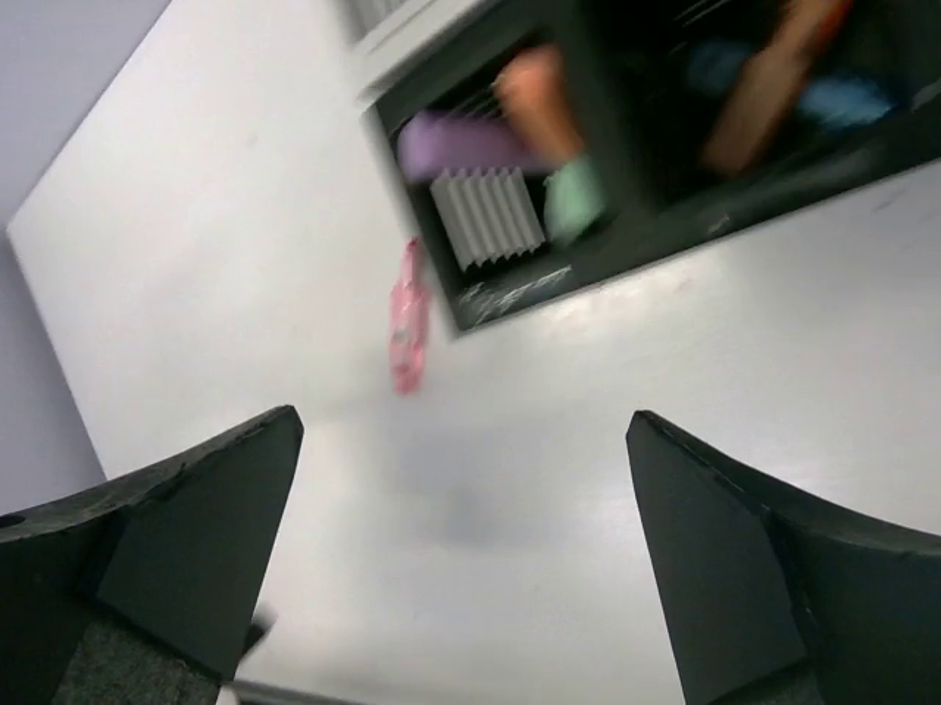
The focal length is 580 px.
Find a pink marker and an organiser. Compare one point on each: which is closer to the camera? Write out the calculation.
Pink marker: pixel (408, 315), depth ≈ 41.8 cm
Organiser: pixel (515, 287), depth ≈ 22.5 cm
Comparison: 22.5 < 41.8
Closer: organiser
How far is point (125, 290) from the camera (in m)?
0.67
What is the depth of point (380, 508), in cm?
50.7
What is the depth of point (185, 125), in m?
0.53
